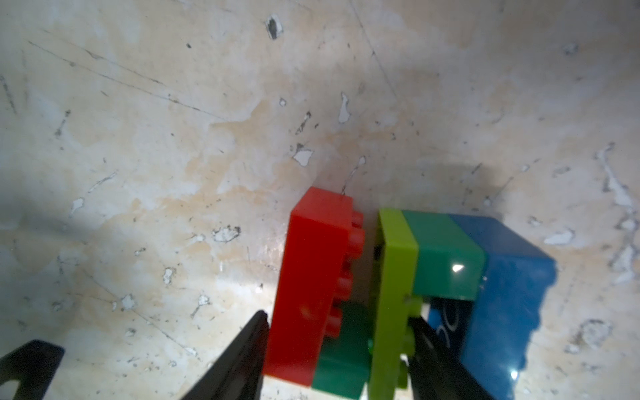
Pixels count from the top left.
nearer the camera, the surface at <437, 62> or the surface at <66, 379> ... The surface at <437, 62>
the surface at <247, 250> depth (from camera) ... 0.109 meters
measured depth of the surface at <410, 335> ... 0.077 meters
sensor-to-surface at <440, 179> distance ... 0.091 meters
the surface at <390, 33> depth from viewpoint ... 0.080 meters
the surface at <287, 371> distance from viewpoint ... 0.077 meters
